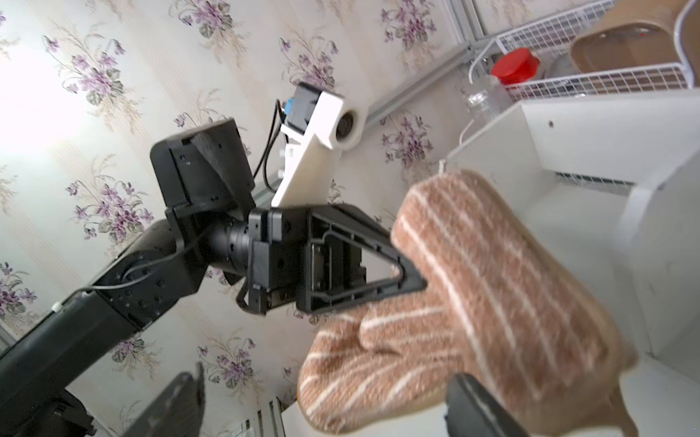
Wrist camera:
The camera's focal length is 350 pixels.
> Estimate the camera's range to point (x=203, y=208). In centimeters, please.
About 26.9 centimeters.
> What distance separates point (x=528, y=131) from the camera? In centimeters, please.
About 42.5 centimeters.
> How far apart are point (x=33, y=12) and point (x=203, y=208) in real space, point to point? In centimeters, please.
About 48.6 centimeters.
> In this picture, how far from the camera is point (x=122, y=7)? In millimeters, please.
About 498 millimeters.
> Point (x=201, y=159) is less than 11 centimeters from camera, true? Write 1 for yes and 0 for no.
0
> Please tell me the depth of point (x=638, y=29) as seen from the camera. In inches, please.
About 15.9 inches.
